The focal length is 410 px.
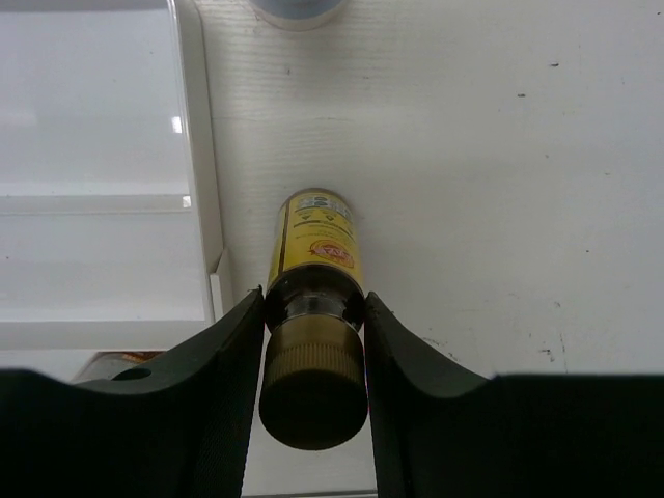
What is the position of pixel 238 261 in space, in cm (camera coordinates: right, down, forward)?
(-5.8, 0.4, 24.9)

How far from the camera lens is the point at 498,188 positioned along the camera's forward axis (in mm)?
239

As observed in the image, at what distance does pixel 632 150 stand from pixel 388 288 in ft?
0.536

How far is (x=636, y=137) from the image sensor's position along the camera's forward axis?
0.231 meters

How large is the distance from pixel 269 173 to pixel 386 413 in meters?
0.174

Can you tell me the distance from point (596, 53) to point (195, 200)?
0.222 metres

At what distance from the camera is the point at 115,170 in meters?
0.220

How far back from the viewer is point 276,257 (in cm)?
16.1

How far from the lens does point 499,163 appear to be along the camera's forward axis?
233 millimetres

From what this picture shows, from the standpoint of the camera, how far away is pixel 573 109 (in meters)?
0.224

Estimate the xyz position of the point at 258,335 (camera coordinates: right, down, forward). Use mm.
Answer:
(-22, 25, 124)

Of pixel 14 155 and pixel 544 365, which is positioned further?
pixel 544 365

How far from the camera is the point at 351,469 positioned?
320 mm

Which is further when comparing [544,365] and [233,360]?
[544,365]

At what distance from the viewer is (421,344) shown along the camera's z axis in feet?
0.315

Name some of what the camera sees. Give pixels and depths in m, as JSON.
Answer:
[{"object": "white tray", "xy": [93, 188], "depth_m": 0.223}, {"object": "tiny yellow dark-capped bottle", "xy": [316, 245], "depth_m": 0.157}]

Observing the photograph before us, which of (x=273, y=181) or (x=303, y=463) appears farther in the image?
(x=303, y=463)

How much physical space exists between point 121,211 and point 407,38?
181 mm
